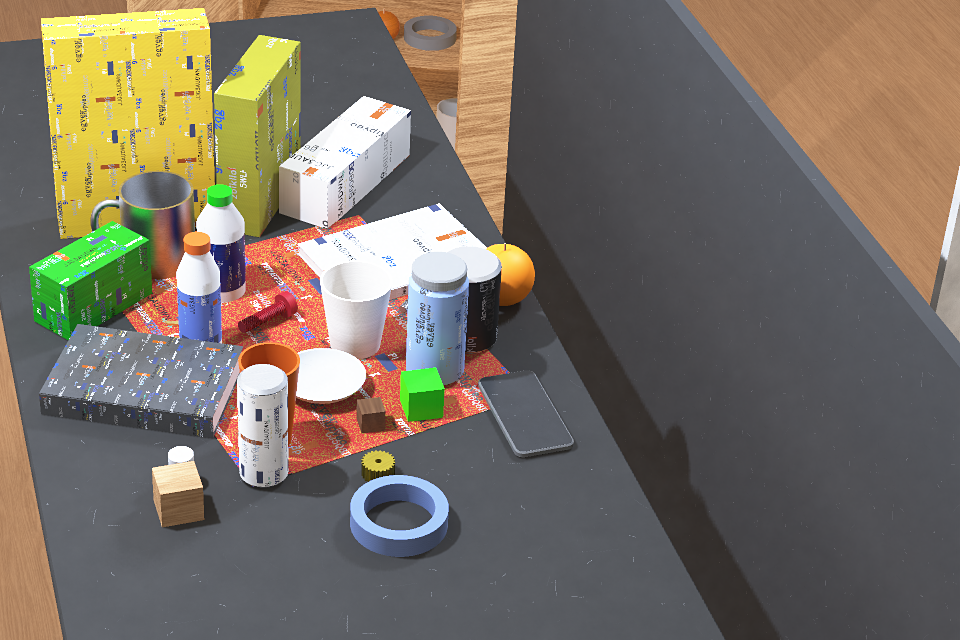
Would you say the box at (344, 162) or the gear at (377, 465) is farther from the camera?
The box
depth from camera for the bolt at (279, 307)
2.46 m
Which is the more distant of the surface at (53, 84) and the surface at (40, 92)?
The surface at (40, 92)
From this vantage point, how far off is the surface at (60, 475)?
2.22 m
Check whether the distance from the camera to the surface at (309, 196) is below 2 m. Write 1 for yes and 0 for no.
0
